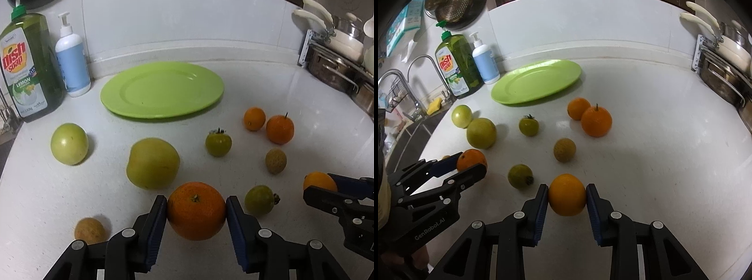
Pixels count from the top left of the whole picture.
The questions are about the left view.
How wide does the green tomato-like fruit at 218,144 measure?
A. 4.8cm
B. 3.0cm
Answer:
B
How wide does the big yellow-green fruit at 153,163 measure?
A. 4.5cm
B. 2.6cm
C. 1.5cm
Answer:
A
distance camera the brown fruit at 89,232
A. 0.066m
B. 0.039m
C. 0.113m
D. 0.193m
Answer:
C
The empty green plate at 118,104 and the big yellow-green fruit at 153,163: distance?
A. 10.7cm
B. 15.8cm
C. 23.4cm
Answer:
B
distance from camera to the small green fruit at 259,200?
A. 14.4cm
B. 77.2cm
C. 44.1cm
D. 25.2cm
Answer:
A
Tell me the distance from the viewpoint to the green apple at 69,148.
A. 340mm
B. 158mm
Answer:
B
